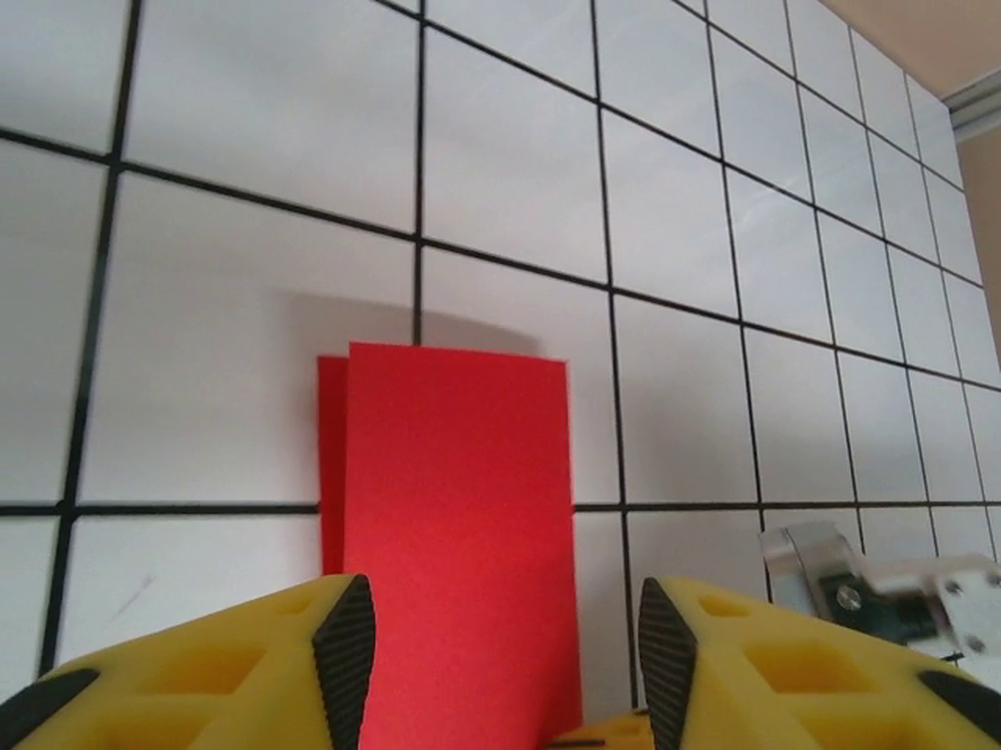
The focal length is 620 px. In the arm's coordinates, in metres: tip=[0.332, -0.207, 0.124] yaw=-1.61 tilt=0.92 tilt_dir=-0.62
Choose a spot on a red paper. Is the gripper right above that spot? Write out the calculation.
Red paper: at (457, 488)
Going straight down, the gripper lands at: (280, 575)
Error right in the picture ≈ 0.050 m
Error up in the picture ≈ 0.027 m
Picture right, in the arm's axes = (cos(yaw), sin(yaw)) = (cos(-1.61), sin(-1.61)) = (-0.039, -0.999)
Picture up, in the arm's axes = (-sin(yaw), cos(yaw)) = (0.999, -0.039)
Move = error right · picture right + error up · picture up = 0.050 · (-0.039, -0.999) + 0.027 · (0.999, -0.039) = (0.025, -0.051) m
Target = tip + move = (0.332, -0.207) + (0.025, -0.051) = (0.357, -0.258) m
Length of the move = √(0.025² + (-0.051)²) = 0.057 m
Lined up (within 0.02 m)? 0.057 ≥ 0.02, so no
